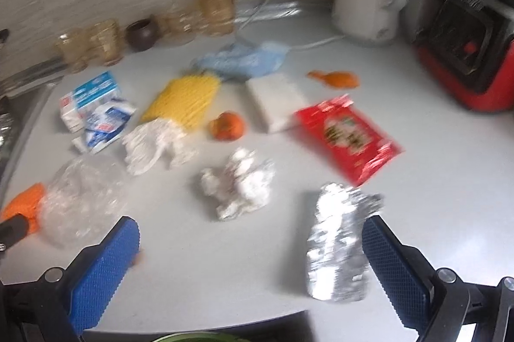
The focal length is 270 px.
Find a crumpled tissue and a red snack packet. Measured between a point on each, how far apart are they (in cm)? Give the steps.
Crumpled tissue: at (239, 190), depth ≈ 24.1 cm
Red snack packet: at (346, 135), depth ≈ 31.2 cm
Offset across the image ≈ 13.7 cm
Depth offset = 31.2 - 24.1 = 7.1 cm
Straight-line distance = sqrt(offset across the image^2 + depth offset^2) = sqrt(13.7^2 + 7.1^2) = 15.4 cm
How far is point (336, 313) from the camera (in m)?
0.191
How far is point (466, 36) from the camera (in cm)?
30.2
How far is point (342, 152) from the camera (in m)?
0.298
